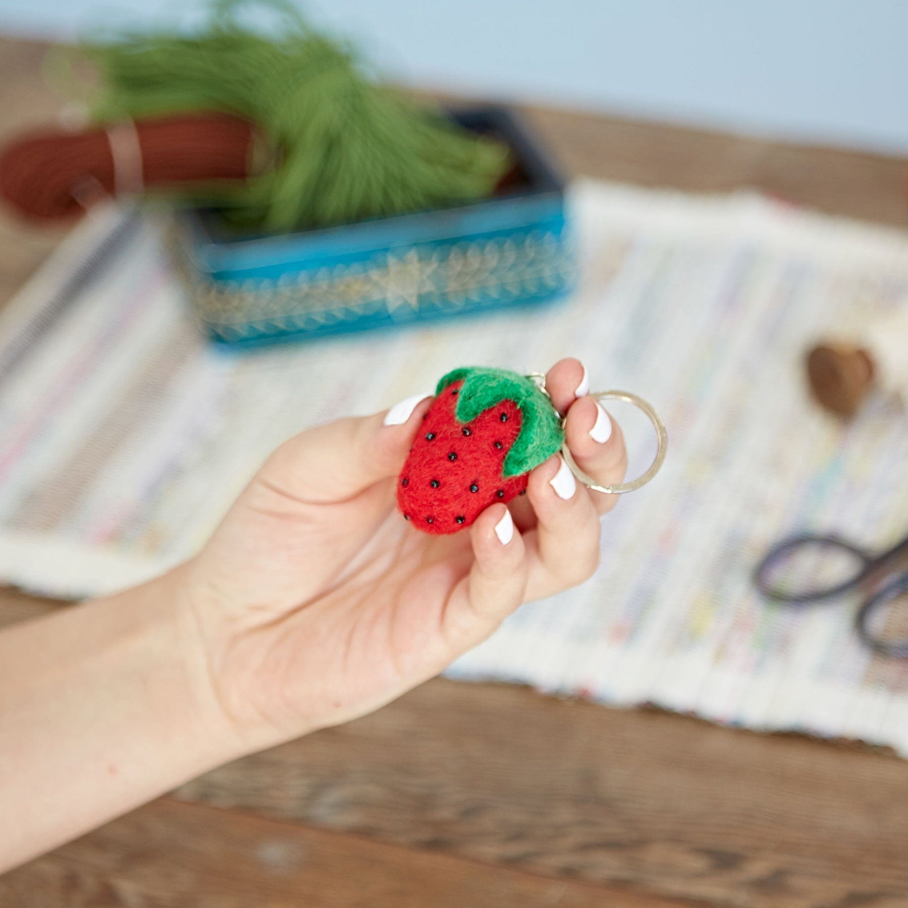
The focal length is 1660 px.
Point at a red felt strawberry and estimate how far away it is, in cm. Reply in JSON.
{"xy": [476, 447], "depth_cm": 49.3}
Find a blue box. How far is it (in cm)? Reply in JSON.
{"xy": [386, 260], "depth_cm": 74.4}
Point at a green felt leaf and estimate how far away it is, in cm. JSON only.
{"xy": [525, 399], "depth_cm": 49.7}
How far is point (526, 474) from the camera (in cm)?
50.6
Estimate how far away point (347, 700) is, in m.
0.53
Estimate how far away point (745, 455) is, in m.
0.68
